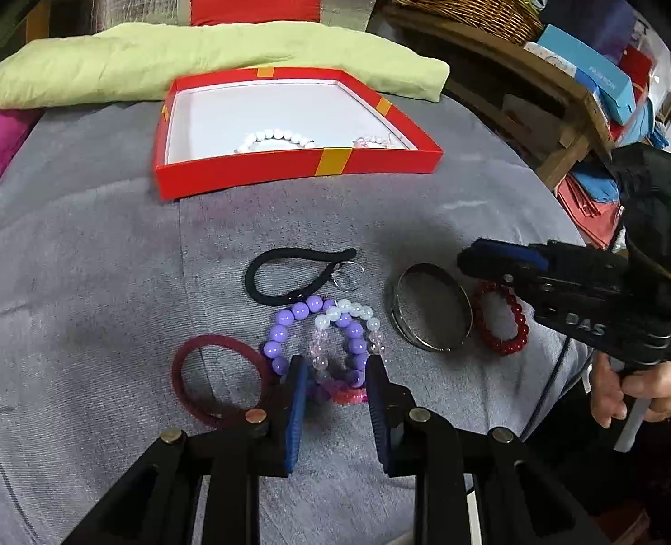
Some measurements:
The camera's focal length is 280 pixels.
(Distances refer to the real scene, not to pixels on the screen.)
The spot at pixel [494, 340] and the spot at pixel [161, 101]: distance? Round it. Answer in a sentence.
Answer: The spot at pixel [161, 101] lies at a distance from the spot at pixel [494, 340] of about 48 cm.
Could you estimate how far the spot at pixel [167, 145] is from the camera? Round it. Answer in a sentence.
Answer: Measured from the camera, the spot at pixel [167, 145] is 21 cm away.
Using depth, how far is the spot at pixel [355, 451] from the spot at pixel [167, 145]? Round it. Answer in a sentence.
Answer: The real-world distance between the spot at pixel [355, 451] and the spot at pixel [167, 145] is approximately 28 cm.
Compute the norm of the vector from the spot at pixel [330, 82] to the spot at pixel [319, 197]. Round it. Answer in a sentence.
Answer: Measured in 3D, the distance from the spot at pixel [330, 82] to the spot at pixel [319, 197] is 31 cm.
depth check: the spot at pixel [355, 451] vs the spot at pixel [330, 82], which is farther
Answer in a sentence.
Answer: Depth comparison of the spot at pixel [355, 451] and the spot at pixel [330, 82]: the farther is the spot at pixel [330, 82].
